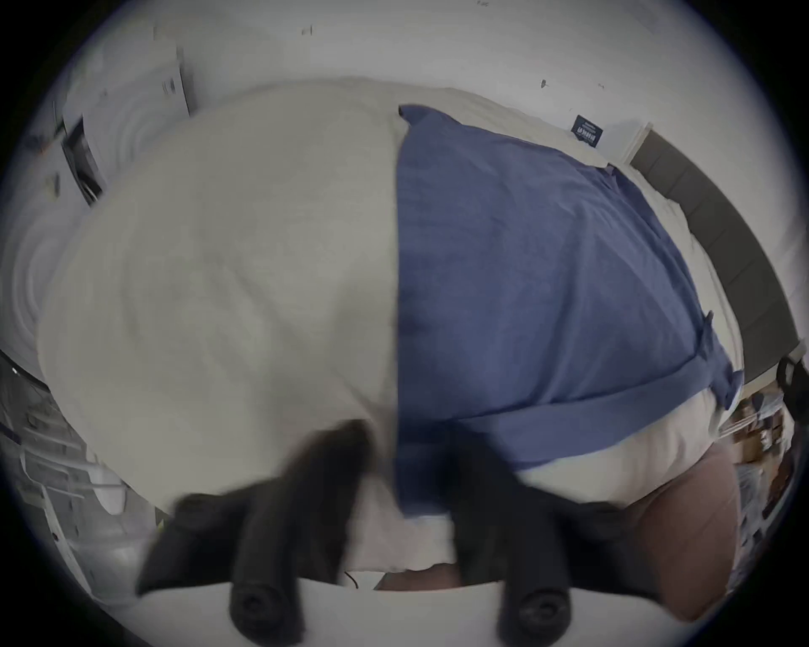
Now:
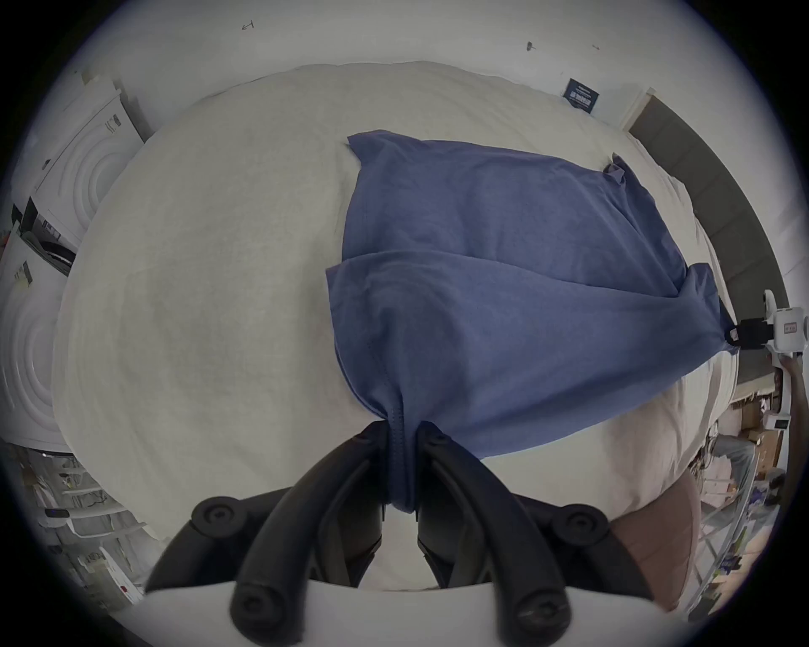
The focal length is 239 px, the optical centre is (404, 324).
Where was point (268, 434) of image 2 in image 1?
[289, 269]
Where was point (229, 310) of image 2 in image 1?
[281, 183]
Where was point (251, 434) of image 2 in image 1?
[267, 270]
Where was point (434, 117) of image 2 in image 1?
[463, 117]
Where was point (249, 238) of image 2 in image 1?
[310, 149]
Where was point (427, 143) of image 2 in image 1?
[460, 124]
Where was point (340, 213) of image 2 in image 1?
[392, 145]
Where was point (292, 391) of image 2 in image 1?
[333, 232]
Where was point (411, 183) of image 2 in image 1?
[450, 137]
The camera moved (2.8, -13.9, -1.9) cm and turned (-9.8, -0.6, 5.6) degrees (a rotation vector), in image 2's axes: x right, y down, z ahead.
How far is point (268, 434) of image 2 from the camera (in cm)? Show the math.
Match in image 1: (289, 269)
Lens distortion: too large to triangulate
Depth: about 15.5 cm
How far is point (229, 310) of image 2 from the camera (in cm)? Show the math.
Match in image 1: (281, 183)
Lens distortion: too large to triangulate
Depth: about 17.8 cm
